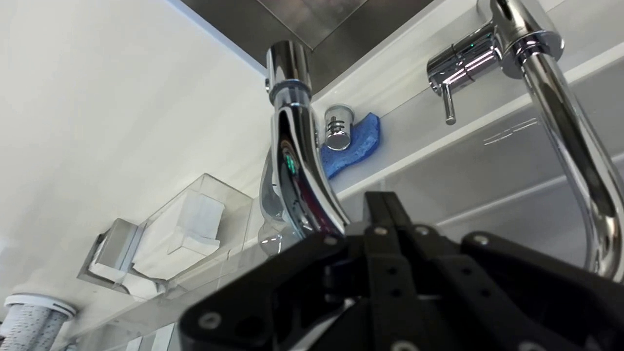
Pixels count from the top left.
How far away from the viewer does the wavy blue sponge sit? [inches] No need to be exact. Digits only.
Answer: 21
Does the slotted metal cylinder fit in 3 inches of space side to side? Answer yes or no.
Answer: yes
